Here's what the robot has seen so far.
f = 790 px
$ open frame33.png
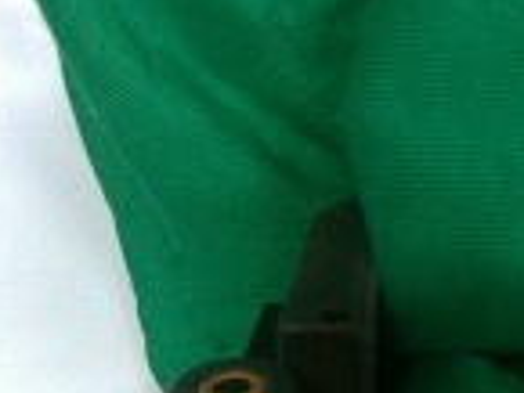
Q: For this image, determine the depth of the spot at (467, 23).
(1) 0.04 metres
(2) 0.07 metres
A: (2) 0.07 metres
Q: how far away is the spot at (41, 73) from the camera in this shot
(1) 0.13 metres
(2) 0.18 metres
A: (1) 0.13 metres
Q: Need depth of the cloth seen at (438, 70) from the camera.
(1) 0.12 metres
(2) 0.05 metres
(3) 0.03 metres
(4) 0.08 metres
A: (4) 0.08 metres
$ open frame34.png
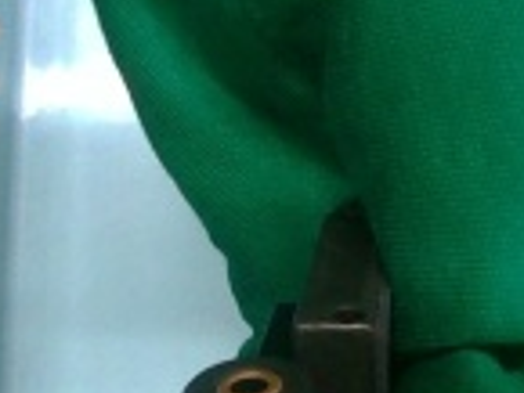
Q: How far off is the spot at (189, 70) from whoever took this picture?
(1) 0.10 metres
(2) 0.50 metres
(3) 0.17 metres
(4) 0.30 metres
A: (1) 0.10 metres
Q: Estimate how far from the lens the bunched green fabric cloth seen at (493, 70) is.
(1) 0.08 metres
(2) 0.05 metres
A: (1) 0.08 metres
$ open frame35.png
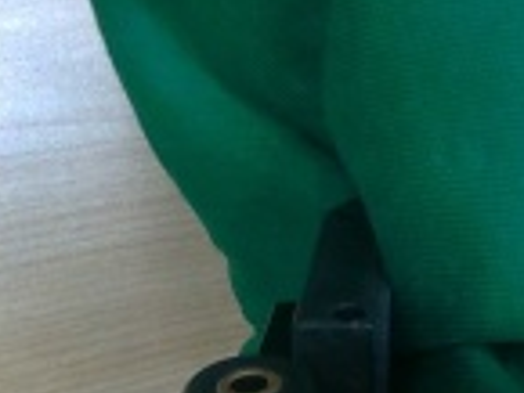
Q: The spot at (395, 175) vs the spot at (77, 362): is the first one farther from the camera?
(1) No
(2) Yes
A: (1) No
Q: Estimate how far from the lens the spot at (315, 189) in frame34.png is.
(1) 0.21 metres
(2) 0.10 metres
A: (2) 0.10 metres
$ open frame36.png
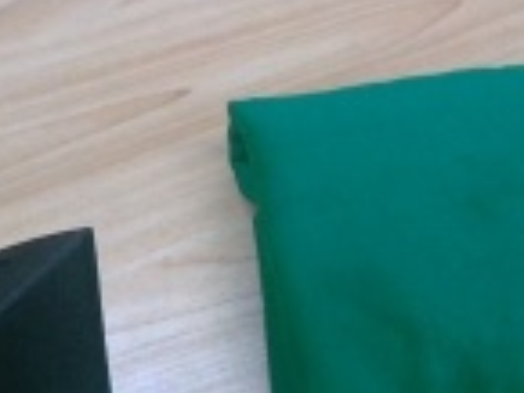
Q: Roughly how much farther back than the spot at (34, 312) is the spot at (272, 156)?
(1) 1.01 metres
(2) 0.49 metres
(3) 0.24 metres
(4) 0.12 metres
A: (4) 0.12 metres
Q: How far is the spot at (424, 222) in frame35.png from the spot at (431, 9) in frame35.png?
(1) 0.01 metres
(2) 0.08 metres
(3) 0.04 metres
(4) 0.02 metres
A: (4) 0.02 metres
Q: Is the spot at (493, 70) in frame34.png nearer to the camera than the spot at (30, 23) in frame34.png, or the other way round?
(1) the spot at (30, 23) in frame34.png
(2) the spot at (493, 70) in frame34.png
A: (2) the spot at (493, 70) in frame34.png
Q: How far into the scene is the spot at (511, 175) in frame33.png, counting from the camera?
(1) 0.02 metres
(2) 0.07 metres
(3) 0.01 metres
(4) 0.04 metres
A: (2) 0.07 metres
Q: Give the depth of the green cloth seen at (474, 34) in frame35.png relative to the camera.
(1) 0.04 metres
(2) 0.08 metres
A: (2) 0.08 metres
